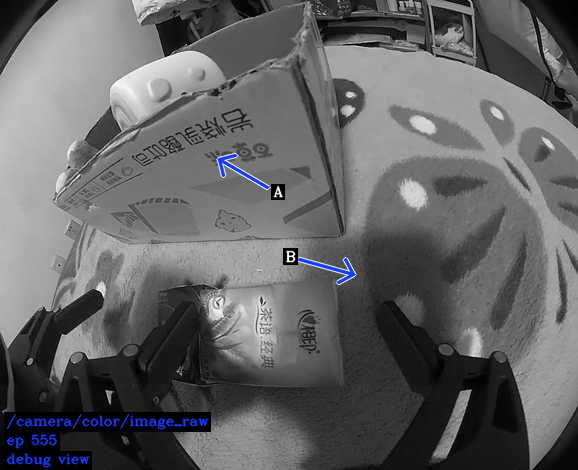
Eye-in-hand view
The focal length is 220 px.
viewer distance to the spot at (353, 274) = 0.124 m
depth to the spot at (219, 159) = 0.078 m
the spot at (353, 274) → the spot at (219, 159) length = 0.093 m
